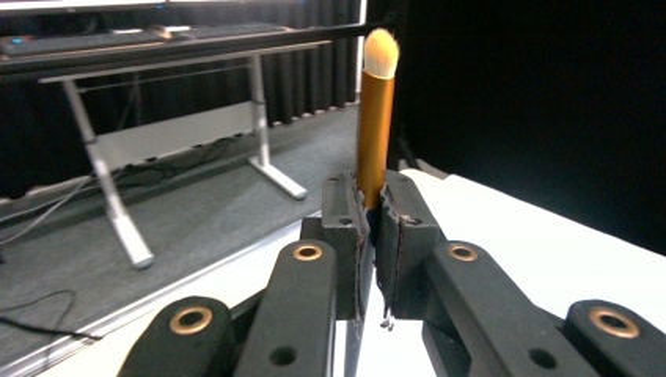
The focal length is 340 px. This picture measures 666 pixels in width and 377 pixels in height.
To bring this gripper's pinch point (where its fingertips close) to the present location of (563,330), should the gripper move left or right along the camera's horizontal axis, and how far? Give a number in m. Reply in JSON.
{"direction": "right", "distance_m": 0.030}

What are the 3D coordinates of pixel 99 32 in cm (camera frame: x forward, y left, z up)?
(126.7, 87.5, 58.8)

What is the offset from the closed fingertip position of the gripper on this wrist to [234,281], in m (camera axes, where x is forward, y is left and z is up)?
(0.338, 0.140, -0.116)

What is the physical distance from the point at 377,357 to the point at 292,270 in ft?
1.063

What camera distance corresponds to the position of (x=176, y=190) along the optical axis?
1780mm

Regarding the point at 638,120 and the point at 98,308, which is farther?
the point at 98,308

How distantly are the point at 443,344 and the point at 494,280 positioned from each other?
1.8cm

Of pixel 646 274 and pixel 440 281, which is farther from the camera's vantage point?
pixel 646 274

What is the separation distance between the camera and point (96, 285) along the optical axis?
124.2 centimetres

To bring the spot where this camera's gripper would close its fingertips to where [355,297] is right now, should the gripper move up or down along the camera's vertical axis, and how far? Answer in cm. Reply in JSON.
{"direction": "down", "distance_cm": 1.9}

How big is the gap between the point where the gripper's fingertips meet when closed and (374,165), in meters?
0.025

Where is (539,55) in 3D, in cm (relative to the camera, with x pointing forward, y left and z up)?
(95.6, -58.3, 37.7)

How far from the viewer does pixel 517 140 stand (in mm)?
1094

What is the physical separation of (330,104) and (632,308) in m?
2.527

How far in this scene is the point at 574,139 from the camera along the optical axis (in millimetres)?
950

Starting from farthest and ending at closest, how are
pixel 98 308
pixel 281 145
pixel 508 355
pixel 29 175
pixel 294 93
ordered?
pixel 294 93 > pixel 281 145 > pixel 29 175 > pixel 98 308 > pixel 508 355

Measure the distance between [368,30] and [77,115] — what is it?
1.128 m

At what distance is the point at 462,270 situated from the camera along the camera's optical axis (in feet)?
0.215

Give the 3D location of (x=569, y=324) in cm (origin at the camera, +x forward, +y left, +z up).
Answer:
(5.6, -3.9, -2.3)

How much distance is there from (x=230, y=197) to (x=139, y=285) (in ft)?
2.007

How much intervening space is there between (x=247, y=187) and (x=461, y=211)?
1.420 meters

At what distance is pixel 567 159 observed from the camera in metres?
0.982

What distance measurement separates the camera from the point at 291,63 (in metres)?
2.314

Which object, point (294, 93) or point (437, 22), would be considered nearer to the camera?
point (437, 22)

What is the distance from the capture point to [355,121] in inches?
104.10

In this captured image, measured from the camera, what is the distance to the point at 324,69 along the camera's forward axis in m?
2.541

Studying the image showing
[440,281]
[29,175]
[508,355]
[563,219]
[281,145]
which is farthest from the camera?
[281,145]
